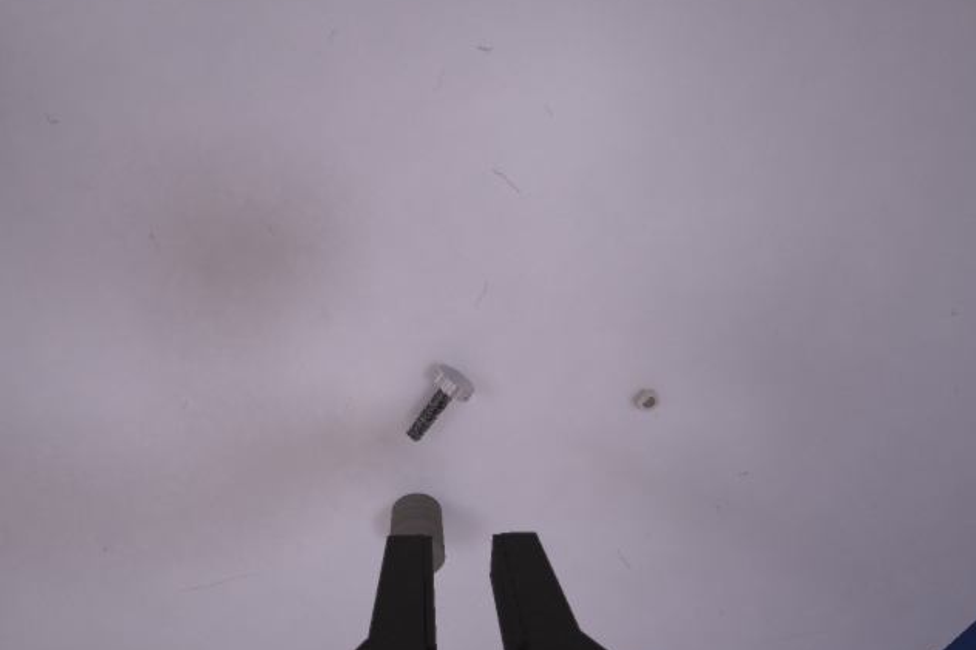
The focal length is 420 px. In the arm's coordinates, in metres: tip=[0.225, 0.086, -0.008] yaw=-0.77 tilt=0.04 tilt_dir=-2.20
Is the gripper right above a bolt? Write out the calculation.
Bolt: at (450, 386)
Spot straight below the gripper: (441, 396)
Gap right in the image ≈ 0.003 m
Gap up in the image ≈ 0.008 m
Image right, in the arm's axes = (cos(yaw), sin(yaw)) = (cos(-0.77), sin(-0.77)) = (0.718, -0.696)
Image up, in the arm's axes = (-sin(yaw), cos(yaw)) = (0.696, 0.718)
Move = gap right × image right + gap up × image up = 0.003 × (0.718, -0.696) + 0.008 × (0.696, 0.718) = (0.008, 0.004) m
Goal = tip + move = (0.225, 0.086) + (0.008, 0.004) = (0.233, 0.090) m
Length of the move = √(0.008² + 0.004²) = 0.009 m
Lined up (within 0.02 m)? 0.009 < 0.02, so yes
